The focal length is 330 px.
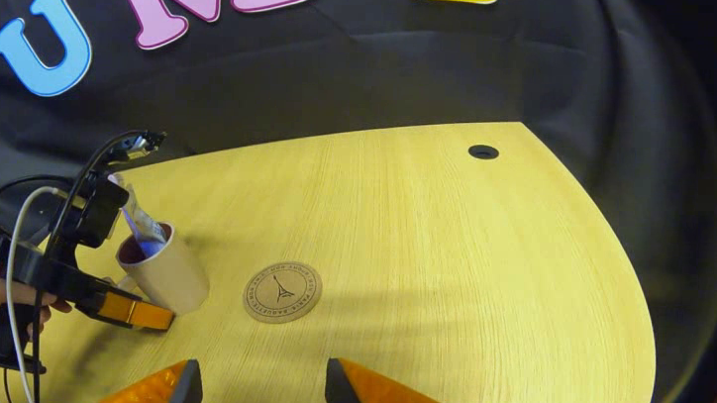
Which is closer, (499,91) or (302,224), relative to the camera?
(302,224)

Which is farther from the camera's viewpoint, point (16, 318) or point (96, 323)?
point (96, 323)

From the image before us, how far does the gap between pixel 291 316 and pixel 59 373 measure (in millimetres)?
317

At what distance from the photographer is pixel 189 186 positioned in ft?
1.868

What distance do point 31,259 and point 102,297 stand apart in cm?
7.6

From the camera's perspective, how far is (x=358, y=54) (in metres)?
0.525

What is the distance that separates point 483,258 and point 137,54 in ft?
2.323

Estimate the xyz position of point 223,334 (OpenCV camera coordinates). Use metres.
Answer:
(-0.128, 0.152, 0.271)

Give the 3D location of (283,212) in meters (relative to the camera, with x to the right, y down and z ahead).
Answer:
(-0.107, 0.018, 0.446)

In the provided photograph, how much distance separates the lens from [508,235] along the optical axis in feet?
1.122

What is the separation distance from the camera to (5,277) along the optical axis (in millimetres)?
125

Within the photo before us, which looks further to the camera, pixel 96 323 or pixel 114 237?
pixel 114 237

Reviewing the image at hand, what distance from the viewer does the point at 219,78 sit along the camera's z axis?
0.543 m

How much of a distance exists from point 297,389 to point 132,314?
6.86 inches

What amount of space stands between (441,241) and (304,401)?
234 millimetres

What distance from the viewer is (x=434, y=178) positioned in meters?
0.464

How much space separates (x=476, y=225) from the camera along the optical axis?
0.366 metres

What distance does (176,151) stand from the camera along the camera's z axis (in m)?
0.677

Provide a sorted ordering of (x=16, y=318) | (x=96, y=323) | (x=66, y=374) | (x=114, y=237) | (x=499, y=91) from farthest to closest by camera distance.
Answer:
1. (x=499, y=91)
2. (x=114, y=237)
3. (x=96, y=323)
4. (x=66, y=374)
5. (x=16, y=318)

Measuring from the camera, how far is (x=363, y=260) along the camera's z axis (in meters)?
0.343

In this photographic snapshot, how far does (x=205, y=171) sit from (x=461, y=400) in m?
0.641

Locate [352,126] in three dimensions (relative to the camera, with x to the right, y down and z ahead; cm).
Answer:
(-0.6, -17.5, 64.6)

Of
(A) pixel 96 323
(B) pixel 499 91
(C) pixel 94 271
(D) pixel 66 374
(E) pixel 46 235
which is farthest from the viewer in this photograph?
(E) pixel 46 235
